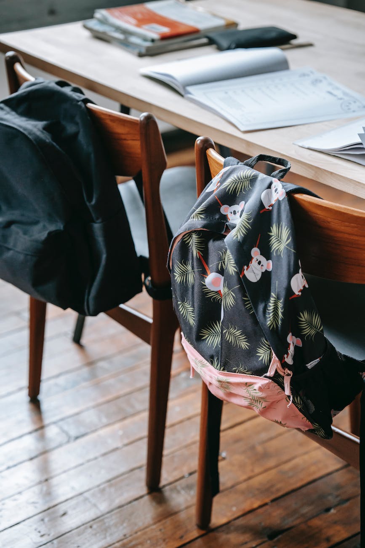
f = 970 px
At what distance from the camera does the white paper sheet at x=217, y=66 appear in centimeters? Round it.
Around 203 cm.
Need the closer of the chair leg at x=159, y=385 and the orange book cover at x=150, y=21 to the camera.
The chair leg.
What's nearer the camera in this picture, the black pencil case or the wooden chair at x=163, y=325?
The wooden chair.
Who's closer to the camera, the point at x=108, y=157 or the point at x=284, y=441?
The point at x=108, y=157.
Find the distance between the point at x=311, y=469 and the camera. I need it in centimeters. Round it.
Around 206 cm.
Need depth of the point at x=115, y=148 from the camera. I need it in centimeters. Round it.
Around 172 cm.
